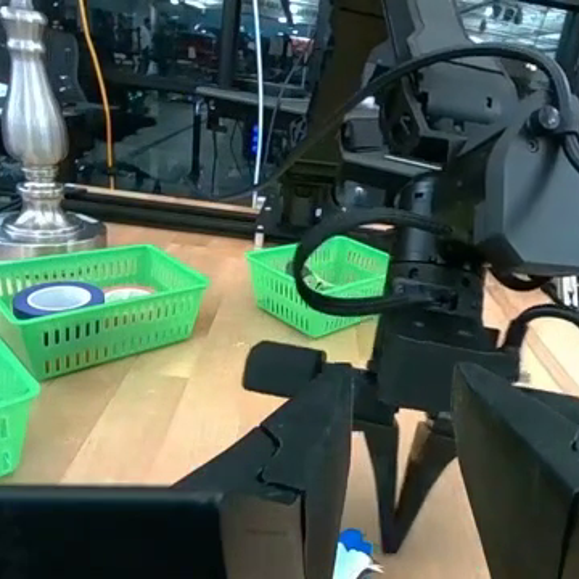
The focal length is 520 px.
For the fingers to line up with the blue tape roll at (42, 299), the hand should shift 25.6 cm left.
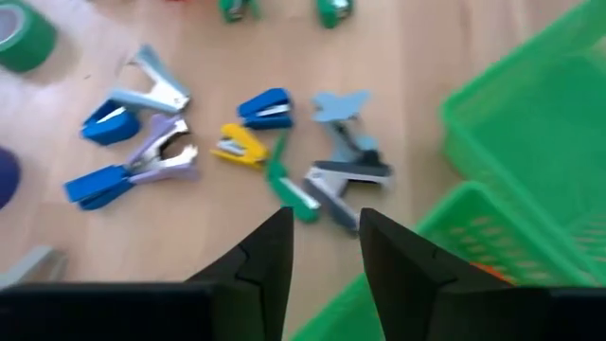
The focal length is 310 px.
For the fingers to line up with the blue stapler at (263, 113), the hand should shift 3.8 cm left.
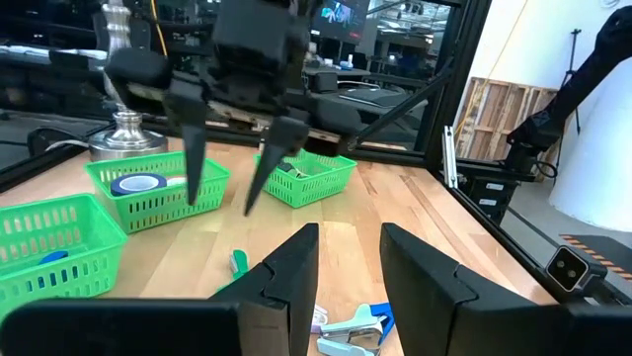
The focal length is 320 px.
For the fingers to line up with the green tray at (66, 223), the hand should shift 27.7 cm left.
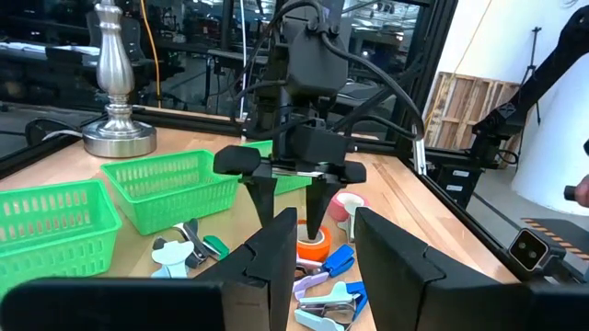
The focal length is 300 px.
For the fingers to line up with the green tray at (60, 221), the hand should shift 28.1 cm left.
